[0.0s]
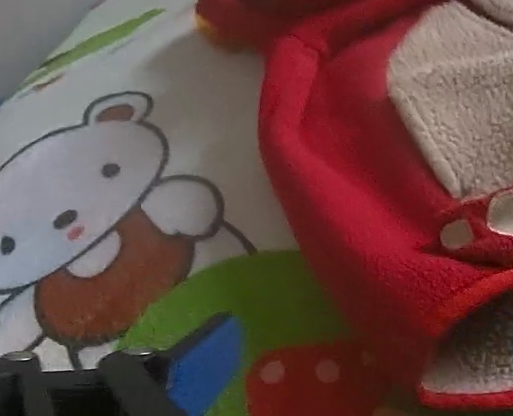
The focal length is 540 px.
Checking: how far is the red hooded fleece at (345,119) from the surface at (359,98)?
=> 17 millimeters
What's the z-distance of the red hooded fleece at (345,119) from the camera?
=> 289 millimeters
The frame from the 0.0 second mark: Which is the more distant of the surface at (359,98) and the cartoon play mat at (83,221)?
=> the cartoon play mat at (83,221)
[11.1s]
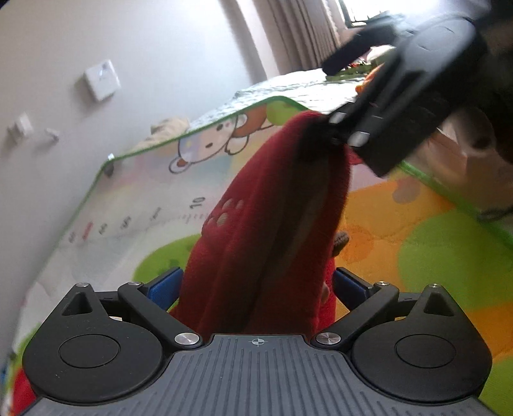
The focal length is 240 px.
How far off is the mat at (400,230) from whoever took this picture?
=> 210 millimeters
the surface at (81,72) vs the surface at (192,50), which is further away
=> the surface at (192,50)
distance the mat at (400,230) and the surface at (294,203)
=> 162 millimeters
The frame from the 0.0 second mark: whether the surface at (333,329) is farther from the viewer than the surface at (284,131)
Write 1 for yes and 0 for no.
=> 0
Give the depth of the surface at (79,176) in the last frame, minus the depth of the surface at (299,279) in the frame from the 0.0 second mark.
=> 502 millimeters
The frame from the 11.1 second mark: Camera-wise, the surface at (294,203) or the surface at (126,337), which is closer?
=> the surface at (126,337)
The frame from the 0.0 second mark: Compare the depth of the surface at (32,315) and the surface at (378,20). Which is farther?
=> the surface at (378,20)
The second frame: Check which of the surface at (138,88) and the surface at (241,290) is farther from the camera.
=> the surface at (138,88)
